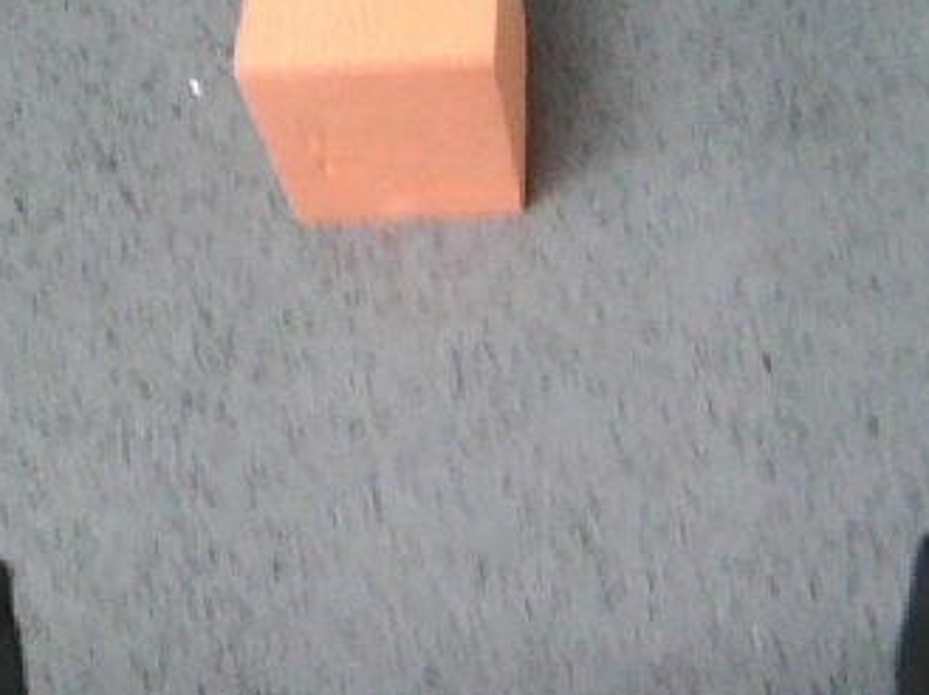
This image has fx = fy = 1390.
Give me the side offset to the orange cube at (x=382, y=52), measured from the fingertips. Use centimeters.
About 2cm to the left, I think.

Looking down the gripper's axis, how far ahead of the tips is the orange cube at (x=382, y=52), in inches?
8in or so.

